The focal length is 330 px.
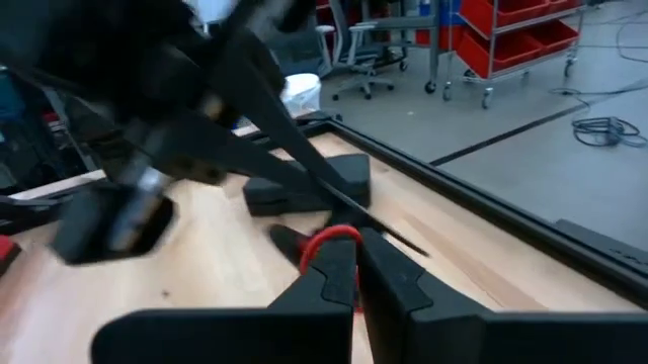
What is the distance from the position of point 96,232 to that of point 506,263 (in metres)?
0.305

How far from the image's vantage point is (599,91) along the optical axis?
2.642 m

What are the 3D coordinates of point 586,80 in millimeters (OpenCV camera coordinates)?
(2329, -925, 2893)

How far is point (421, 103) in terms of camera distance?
10.034 ft

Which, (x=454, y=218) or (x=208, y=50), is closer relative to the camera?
(x=208, y=50)

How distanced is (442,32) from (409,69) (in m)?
1.190

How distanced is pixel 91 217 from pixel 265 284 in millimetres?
199

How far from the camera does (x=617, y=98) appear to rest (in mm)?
2481

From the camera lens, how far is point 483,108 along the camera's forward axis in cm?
269.1

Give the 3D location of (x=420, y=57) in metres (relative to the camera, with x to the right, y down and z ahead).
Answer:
(1.302, -1.739, 4.471)

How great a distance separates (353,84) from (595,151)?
2365 millimetres

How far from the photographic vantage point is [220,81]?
0.444 feet

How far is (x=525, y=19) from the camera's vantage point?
2589mm

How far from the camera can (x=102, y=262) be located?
0.510 feet

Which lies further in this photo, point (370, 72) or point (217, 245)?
point (370, 72)

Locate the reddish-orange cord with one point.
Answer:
(331, 235)

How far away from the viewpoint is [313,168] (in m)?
0.141

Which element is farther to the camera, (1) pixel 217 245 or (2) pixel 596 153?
(2) pixel 596 153
